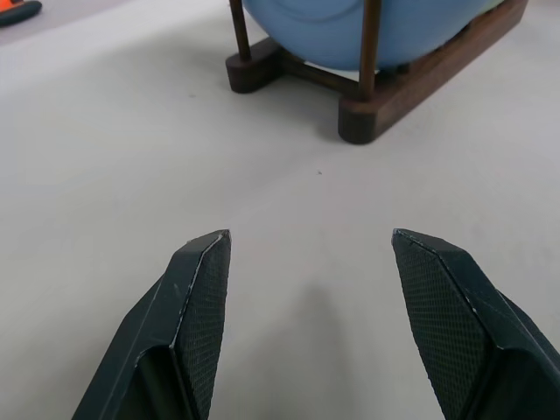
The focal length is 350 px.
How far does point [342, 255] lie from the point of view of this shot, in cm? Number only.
13.4

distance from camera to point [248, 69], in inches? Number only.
8.9

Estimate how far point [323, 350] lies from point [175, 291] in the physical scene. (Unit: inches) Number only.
2.4

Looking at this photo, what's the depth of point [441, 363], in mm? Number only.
74

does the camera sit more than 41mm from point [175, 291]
Yes

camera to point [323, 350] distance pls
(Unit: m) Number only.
0.108

